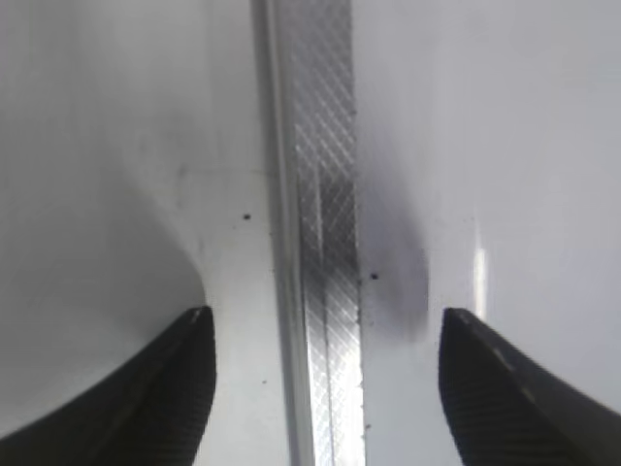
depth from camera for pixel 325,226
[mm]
around 130 mm
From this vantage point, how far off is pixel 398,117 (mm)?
around 128 mm
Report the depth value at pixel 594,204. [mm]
around 156 mm
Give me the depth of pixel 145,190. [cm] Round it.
around 12 cm
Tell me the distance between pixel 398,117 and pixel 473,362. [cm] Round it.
around 6 cm
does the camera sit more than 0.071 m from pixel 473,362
yep
